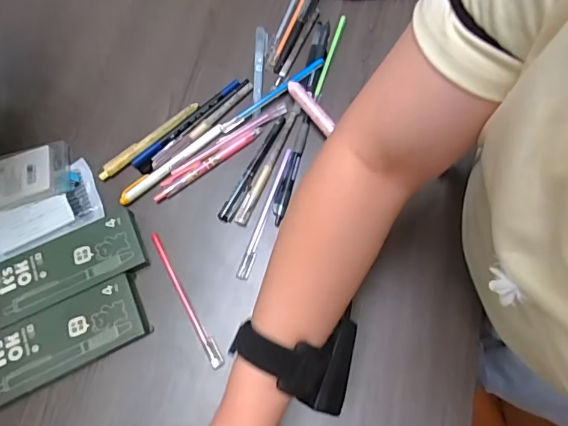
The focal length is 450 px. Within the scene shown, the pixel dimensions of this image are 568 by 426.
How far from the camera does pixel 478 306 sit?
46.1 cm

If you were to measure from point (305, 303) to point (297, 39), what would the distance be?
38.6cm

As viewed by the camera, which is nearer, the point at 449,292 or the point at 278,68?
the point at 449,292

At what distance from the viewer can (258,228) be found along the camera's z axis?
19.63 inches

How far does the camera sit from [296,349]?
1.028ft

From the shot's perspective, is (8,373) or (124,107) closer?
(8,373)

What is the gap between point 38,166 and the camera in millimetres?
517

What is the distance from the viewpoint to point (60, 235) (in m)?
0.496

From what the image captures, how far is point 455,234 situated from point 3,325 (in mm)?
457

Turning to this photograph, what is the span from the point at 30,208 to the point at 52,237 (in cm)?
4.5

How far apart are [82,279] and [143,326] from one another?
3.16 inches

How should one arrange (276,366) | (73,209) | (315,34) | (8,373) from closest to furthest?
(276,366), (8,373), (73,209), (315,34)

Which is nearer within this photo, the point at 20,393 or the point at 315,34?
the point at 20,393

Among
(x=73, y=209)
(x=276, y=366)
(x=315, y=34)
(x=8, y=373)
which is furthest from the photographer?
(x=315, y=34)

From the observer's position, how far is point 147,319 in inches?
18.75

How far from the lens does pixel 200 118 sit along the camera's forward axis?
534mm

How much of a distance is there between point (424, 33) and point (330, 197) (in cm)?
12.4

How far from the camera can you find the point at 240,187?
1.666 feet

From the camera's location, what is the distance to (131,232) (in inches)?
19.43

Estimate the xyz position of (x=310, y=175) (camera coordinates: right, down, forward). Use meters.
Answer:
(0.019, -0.027, 0.309)

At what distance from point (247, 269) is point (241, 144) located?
14.6 centimetres

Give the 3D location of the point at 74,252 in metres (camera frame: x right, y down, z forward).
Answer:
(-0.214, 0.037, 0.485)

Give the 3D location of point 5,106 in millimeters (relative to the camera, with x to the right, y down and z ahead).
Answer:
(-329, -130, 545)
